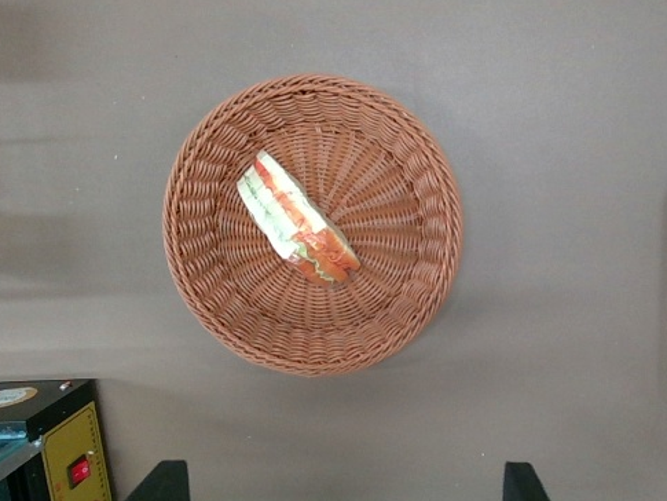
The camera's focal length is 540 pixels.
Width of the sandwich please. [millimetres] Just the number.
52
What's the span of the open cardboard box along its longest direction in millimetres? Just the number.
Not visible
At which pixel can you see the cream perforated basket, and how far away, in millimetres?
No cream perforated basket visible
